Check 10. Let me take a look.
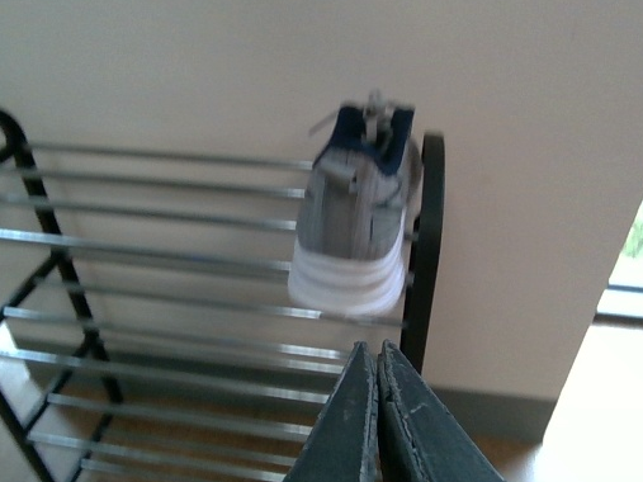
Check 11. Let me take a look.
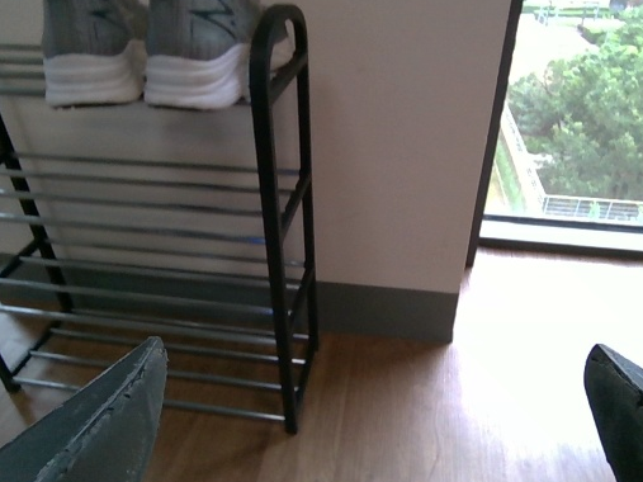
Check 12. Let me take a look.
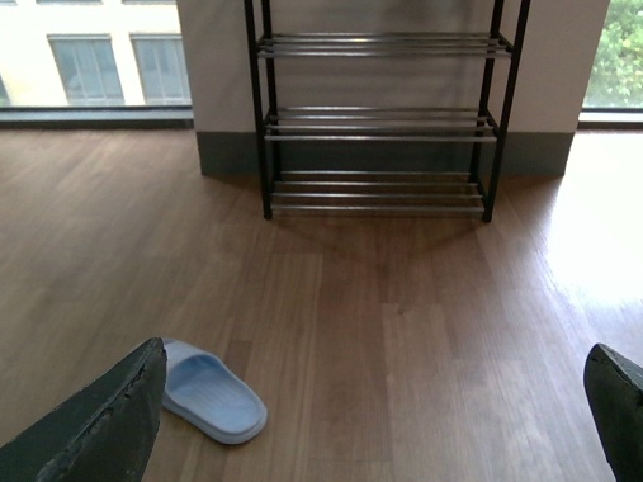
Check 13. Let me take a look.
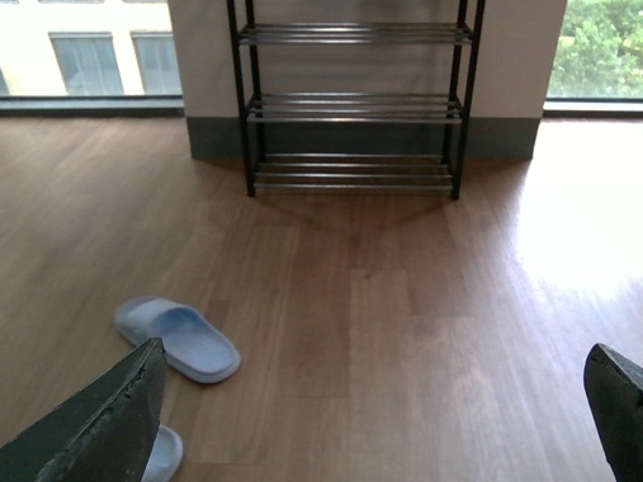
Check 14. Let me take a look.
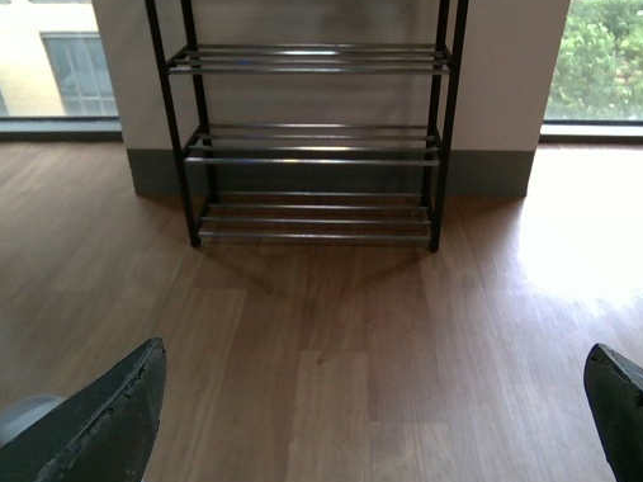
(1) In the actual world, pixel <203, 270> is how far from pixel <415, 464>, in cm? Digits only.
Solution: 53.9
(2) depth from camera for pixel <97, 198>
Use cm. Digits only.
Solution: 124.0
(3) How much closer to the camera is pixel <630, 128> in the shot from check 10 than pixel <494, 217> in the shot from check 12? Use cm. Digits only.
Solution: 63.7
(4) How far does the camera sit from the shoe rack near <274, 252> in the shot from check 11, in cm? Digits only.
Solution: 55.0
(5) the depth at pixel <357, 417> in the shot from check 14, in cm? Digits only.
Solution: 68.3
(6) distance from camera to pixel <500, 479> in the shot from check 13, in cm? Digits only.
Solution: 60.5
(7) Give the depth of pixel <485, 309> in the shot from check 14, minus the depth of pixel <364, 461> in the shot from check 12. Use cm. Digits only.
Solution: 22.4
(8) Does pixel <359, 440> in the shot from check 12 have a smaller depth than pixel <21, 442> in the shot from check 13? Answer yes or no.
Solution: No
